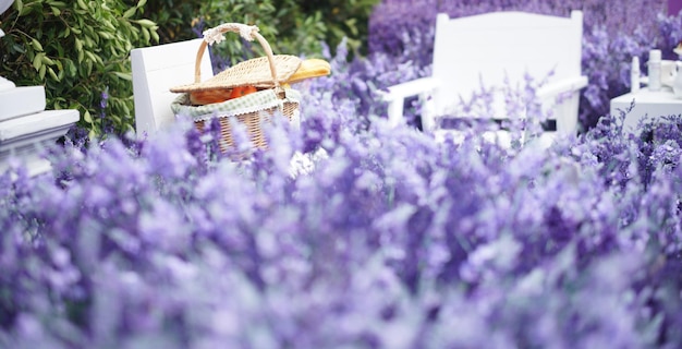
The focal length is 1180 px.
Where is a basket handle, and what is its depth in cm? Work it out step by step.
Position in the image: (245, 34)
Edge pixels: (202, 44), (271, 48)
Size in pixels = sqrt((271 - 202)^2 + (48 - 44)^2) = 69 px
Physical size ≈ 20.2 cm
Distance from the camera = focal length * physical size / size in pixels = 1180 * 20.2 / 69 = 345.4 cm
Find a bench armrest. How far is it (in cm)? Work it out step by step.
Position in the image: (406, 92)
Edge pixels: (388, 108), (435, 77)
Size in pixels = sqrt((435 - 388)^2 + (108 - 77)^2) = 56 px
Physical size ≈ 20.1 cm
Distance from the camera = focal length * physical size / size in pixels = 1180 * 20.1 / 56 = 423.5 cm
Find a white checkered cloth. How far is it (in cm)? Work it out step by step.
Position in the image: (234, 105)
Edge pixels: (173, 111), (300, 97)
Size in pixels = sqrt((300 - 173)^2 + (111 - 97)^2) = 128 px
Physical size ≈ 34.6 cm
Distance from the camera = focal length * physical size / size in pixels = 1180 * 34.6 / 128 = 319.0 cm
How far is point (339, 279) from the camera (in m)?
2.108
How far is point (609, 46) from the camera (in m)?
4.969
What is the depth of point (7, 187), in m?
2.524
